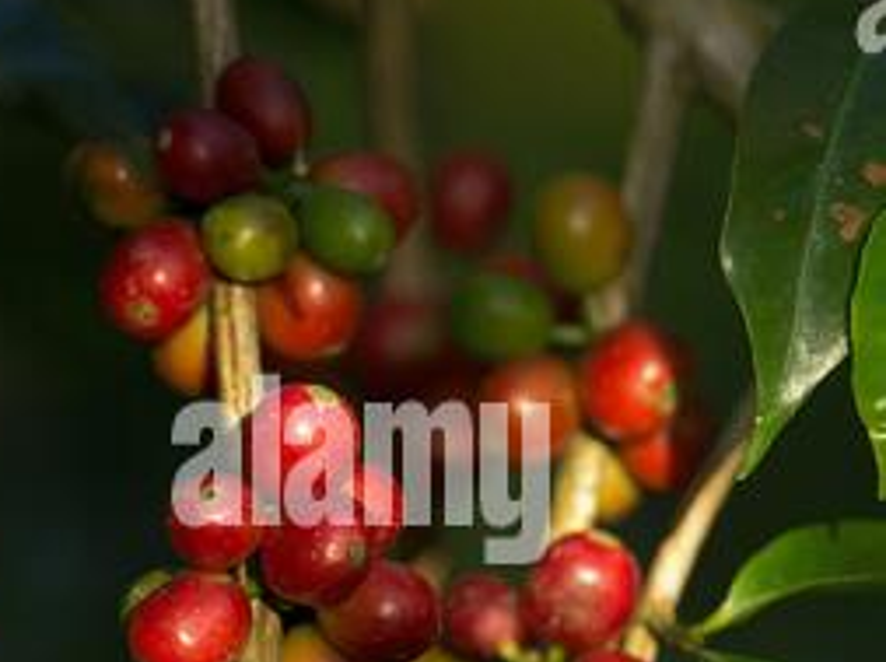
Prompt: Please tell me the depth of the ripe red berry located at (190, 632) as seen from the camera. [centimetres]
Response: 57.8

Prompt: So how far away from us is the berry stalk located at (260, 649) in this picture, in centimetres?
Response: 58.8

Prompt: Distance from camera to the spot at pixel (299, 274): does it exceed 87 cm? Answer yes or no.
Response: No

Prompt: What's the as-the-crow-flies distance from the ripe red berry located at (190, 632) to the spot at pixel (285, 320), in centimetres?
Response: 6.9

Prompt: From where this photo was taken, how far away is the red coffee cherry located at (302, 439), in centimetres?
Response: 58.5

